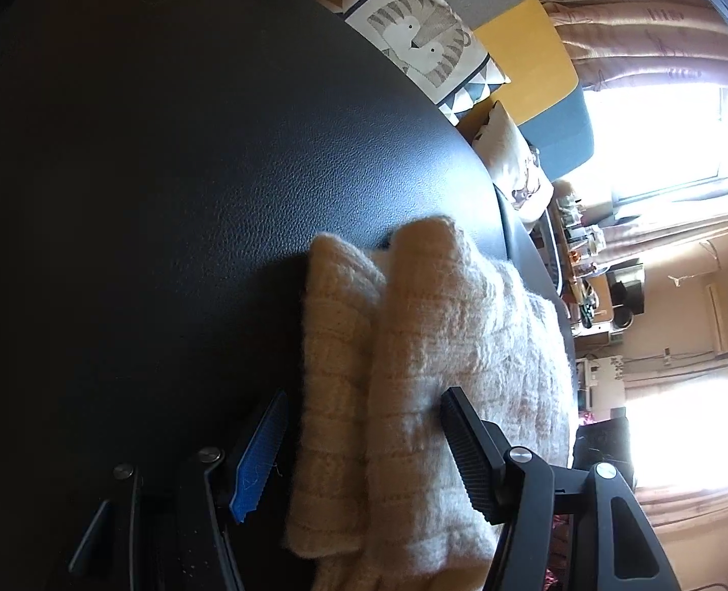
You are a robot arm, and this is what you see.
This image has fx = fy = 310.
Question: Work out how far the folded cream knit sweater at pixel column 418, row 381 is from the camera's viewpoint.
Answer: 11.3 cm.

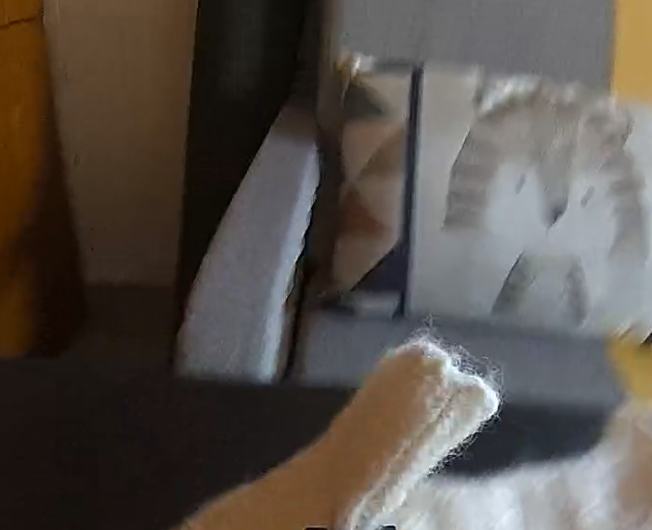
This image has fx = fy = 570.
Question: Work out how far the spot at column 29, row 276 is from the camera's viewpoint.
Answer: 100.5 cm.

